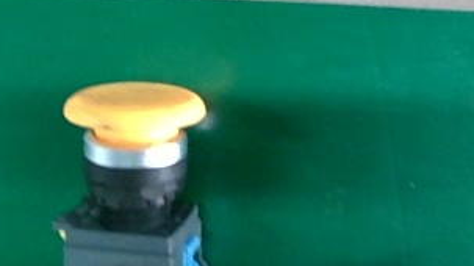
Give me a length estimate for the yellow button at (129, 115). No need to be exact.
4 centimetres.
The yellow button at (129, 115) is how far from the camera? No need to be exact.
16 centimetres.
